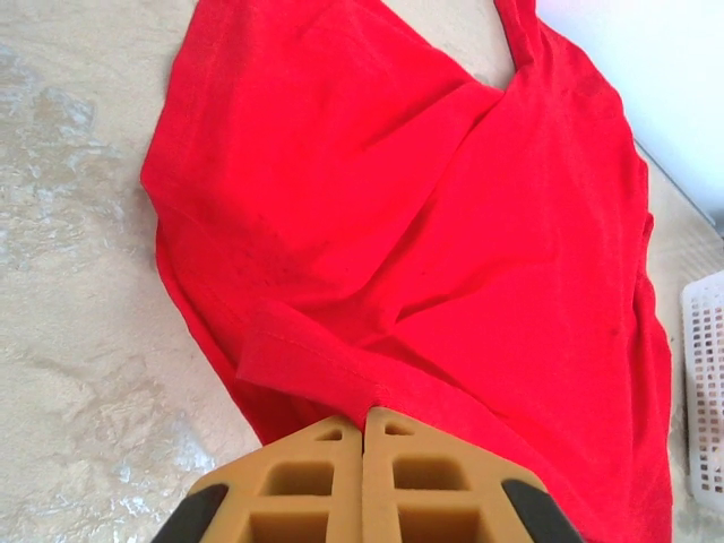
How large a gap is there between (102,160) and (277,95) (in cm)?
10.7

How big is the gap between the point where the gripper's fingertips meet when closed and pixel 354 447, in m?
0.020

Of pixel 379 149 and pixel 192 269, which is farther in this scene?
pixel 379 149

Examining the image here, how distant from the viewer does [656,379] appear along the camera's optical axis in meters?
0.477

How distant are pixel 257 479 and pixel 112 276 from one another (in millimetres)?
182

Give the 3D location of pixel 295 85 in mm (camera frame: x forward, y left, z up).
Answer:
(279, 39, 116)

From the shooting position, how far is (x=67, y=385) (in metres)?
0.194

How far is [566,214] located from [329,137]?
266mm

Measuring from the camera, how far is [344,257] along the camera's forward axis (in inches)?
10.42

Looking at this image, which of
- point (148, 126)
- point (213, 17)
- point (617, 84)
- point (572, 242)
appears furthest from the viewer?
point (617, 84)

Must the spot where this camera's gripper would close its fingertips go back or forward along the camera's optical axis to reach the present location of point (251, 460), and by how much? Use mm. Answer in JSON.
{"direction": "back", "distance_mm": 23}

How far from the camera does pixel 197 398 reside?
224 mm

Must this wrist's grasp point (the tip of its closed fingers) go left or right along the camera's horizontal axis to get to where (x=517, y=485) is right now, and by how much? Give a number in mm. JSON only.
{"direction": "right", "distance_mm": 22}

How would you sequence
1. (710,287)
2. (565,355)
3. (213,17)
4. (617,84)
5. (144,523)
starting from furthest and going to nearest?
(617,84) → (710,287) → (565,355) → (213,17) → (144,523)

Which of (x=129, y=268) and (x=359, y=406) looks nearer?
(x=359, y=406)

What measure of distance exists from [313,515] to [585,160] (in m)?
0.515

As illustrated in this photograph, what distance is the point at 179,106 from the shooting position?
24.1 cm

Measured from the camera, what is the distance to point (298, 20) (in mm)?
292

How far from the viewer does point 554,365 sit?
371mm

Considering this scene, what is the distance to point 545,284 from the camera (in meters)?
0.380

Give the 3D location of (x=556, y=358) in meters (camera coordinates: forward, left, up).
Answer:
(0.373, -0.169, -0.076)

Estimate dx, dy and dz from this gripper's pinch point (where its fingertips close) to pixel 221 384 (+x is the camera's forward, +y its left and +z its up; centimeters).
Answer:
(13.9, 7.3, -2.7)

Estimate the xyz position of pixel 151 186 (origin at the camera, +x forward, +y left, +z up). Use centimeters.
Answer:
(22.3, 10.5, 4.2)

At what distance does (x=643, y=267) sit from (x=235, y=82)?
19.95 inches

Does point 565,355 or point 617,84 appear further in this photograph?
point 617,84

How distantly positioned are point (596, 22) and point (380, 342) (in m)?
0.553

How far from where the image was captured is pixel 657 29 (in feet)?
1.827
